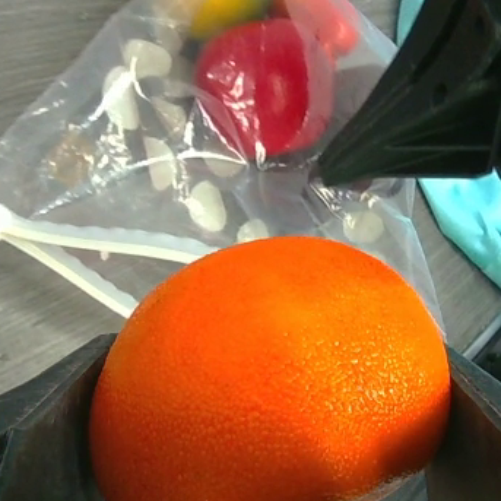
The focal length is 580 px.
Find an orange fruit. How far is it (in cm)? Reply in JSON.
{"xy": [270, 393], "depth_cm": 9.5}
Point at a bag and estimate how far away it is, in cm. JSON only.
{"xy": [167, 152], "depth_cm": 31.7}
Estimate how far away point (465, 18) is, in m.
0.196
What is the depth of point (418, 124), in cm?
23.7
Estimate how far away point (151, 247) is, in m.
0.293
